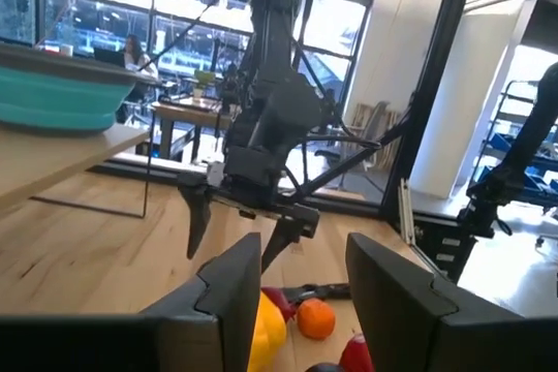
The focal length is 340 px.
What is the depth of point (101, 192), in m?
0.61
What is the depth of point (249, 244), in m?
0.10
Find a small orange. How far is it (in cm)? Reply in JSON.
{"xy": [316, 319], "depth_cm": 35.8}
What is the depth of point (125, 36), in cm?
354.7
